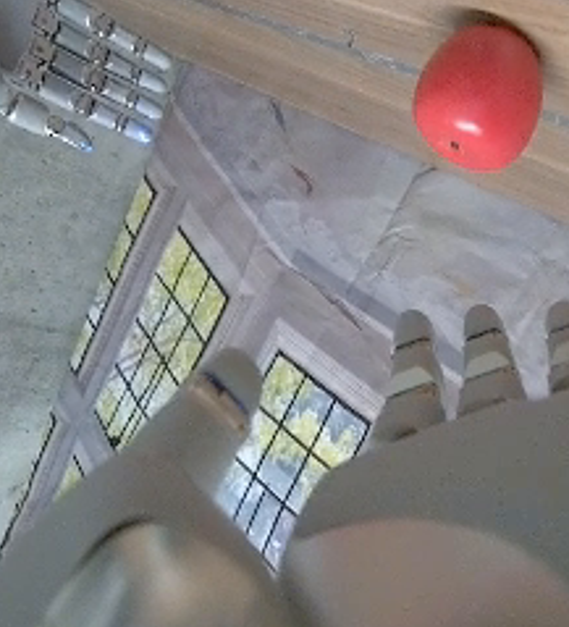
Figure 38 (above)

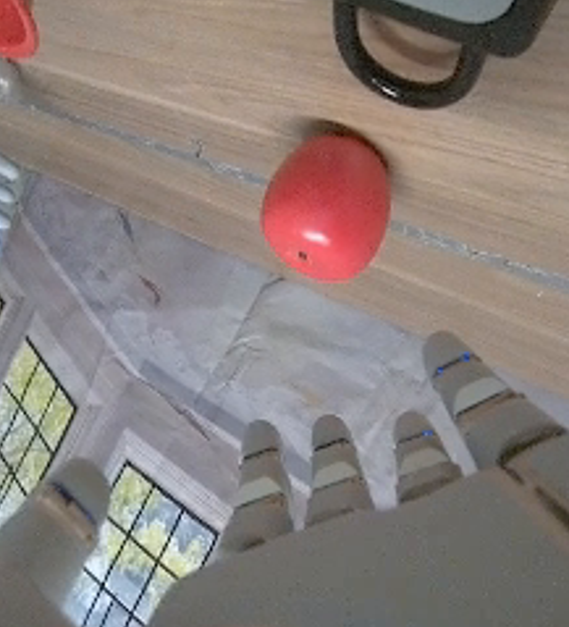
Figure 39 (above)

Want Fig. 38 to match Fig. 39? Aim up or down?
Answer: Up
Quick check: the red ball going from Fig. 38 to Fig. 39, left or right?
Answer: Left
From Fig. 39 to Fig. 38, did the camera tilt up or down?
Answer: Down
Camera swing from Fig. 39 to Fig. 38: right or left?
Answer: Left
